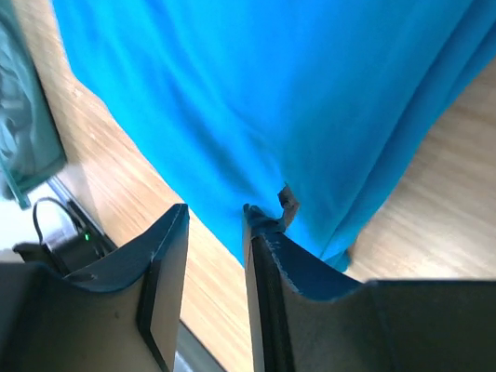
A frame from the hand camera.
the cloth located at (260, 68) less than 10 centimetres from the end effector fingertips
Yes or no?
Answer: yes
